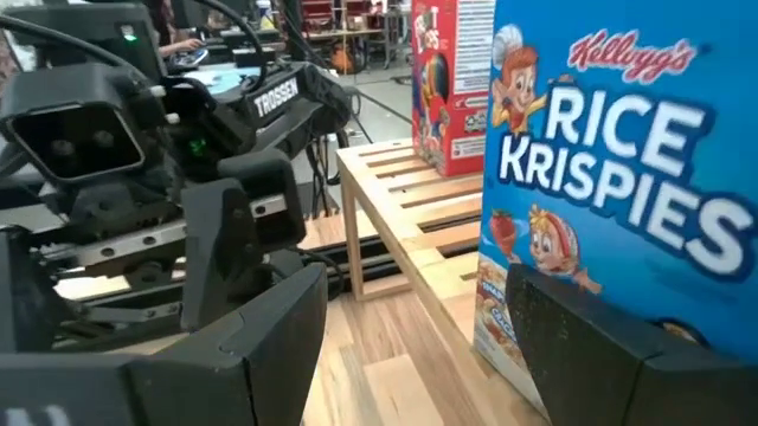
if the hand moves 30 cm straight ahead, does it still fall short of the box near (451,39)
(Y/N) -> N.
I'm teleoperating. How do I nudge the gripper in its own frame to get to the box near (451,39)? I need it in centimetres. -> Right: 3.1 cm / up: 7.6 cm / forward: 16.6 cm.
